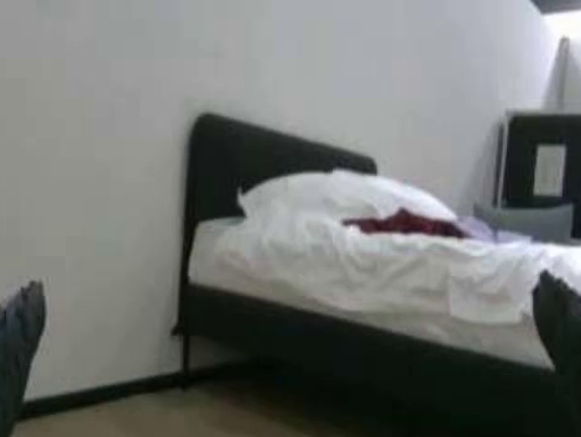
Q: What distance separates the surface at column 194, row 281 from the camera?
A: In camera coordinates, the surface at column 194, row 281 has a depth of 7.3 feet.
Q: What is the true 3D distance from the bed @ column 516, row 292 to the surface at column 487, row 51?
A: Measured in 3D, the distance from the bed @ column 516, row 292 to the surface at column 487, row 51 is 10.5 feet.
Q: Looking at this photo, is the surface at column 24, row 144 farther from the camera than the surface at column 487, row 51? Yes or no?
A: no
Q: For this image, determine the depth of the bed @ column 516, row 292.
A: Relative to the camera, the bed @ column 516, row 292 sits at a depth of 5.0 feet.
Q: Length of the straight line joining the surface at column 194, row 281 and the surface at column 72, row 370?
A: The distance of the surface at column 194, row 281 from the surface at column 72, row 370 is about 1.7 feet.
